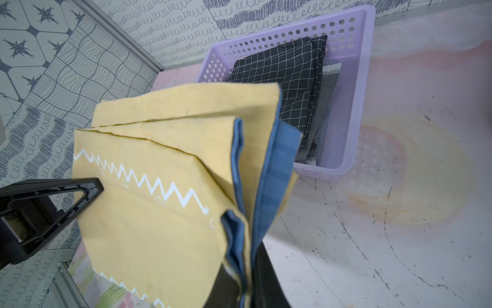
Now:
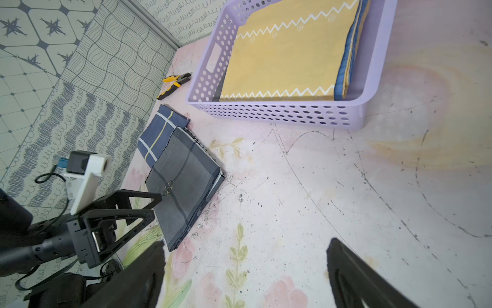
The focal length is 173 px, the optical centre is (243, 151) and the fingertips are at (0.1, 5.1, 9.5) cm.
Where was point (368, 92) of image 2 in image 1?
[347, 164]
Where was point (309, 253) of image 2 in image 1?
[297, 300]
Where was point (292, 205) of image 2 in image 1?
[280, 251]
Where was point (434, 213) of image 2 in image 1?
[400, 263]
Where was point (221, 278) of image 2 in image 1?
out of view
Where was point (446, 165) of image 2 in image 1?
[406, 220]
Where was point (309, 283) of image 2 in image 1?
out of view
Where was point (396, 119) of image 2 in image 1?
[366, 174]
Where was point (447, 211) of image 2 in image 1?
[409, 262]
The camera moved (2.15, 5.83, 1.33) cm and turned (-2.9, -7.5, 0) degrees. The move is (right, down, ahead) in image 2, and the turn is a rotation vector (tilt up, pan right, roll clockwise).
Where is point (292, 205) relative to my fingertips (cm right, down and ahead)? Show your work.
Match in image 1: (280, 251)
Lens distortion: small, but non-square pixels can throw off triangulation
Depth by eye ≈ 26.0 cm
Right of the camera ≈ 7.4 cm
Down from the camera ≈ 7.7 cm
Offset = (right, down, depth) − fingertips = (7.4, 7.7, 26.0) − (0.1, 5.1, 9.5) = (7.3, 2.6, 16.5) cm
Between the fingers? no
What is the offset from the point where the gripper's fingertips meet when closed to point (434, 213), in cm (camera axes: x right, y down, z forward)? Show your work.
Match in image 1: (400, 263)
Lens distortion: small, but non-square pixels can throw off triangulation
Depth by eye ≈ 17.6 cm
Right of the camera ≈ 19.6 cm
Down from the camera ≈ 5.9 cm
Offset = (right, down, depth) − fingertips = (19.6, 5.9, 17.6) − (0.1, 5.1, 9.5) = (19.5, 0.8, 8.1) cm
Between the fingers? no
